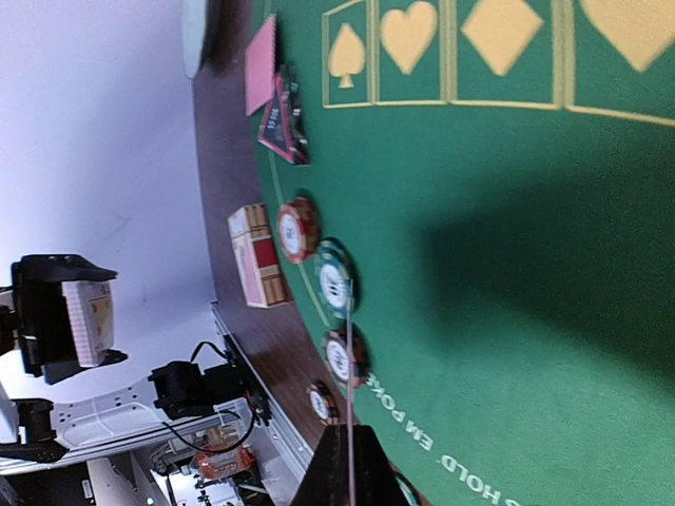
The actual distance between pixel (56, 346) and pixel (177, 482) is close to 4139 mm.
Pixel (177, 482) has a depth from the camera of 3116 mm.
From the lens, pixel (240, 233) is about 321 mm away.
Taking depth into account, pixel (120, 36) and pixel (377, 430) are 702 mm apart.
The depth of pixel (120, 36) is 473 mm.
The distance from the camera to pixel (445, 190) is 131 mm.
